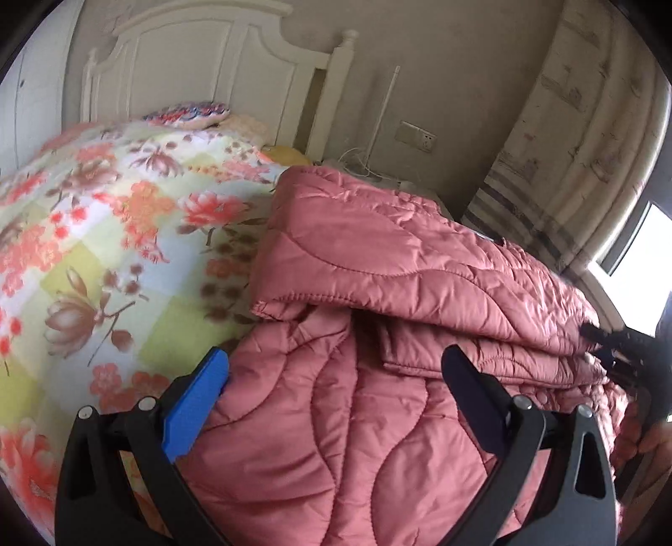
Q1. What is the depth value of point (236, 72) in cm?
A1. ~75.4 cm

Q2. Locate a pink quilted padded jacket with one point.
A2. (419, 269)

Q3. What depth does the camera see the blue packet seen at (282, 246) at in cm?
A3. The camera can't see the blue packet from here.

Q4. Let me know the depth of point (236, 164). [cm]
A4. ~34.4 cm

